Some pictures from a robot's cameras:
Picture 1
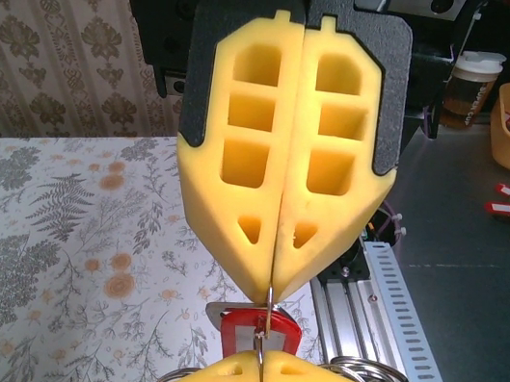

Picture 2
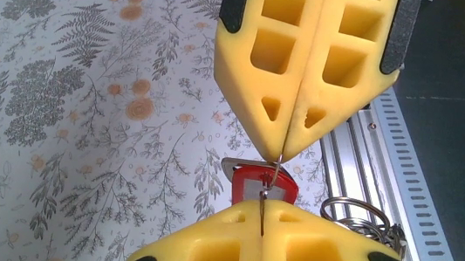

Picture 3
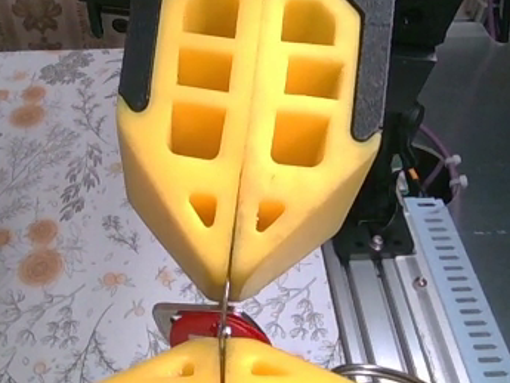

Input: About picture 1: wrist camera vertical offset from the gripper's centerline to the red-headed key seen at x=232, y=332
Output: The TCP, moving up or down in the tool frame to center on the red-headed key seen at x=232, y=332, needs to go 0.3 centimetres up.
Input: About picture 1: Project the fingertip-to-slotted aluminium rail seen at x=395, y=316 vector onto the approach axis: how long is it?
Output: Along where the gripper points, the separation between its tips and the slotted aluminium rail seen at x=395, y=316 is 31.6 centimetres.
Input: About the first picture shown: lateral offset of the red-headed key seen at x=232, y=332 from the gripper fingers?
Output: The lateral move that lines the hand up with the red-headed key seen at x=232, y=332 is 0.8 centimetres left.
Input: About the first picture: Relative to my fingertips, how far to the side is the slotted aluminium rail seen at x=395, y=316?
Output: The left/right gap between the gripper fingers and the slotted aluminium rail seen at x=395, y=316 measures 17.9 centimetres right.
